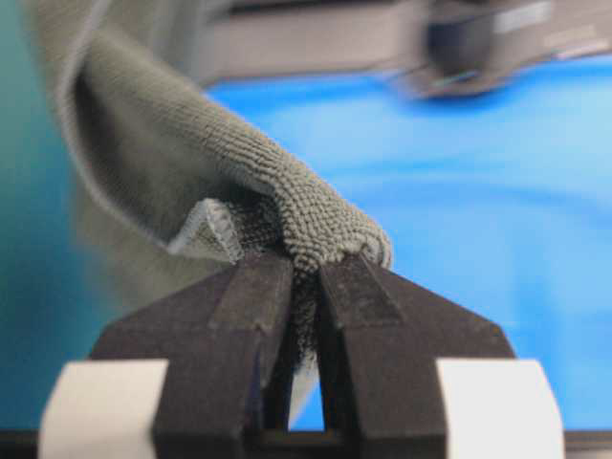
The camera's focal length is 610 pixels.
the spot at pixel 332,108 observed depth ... 766 mm.
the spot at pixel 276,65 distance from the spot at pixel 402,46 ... 167 mm.
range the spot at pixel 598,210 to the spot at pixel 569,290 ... 103 mm.
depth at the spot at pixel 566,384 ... 531 mm.
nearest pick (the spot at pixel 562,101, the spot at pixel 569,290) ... The spot at pixel 569,290.
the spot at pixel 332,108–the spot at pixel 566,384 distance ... 417 mm.
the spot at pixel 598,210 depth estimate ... 624 mm.
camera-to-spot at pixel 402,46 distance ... 780 mm.
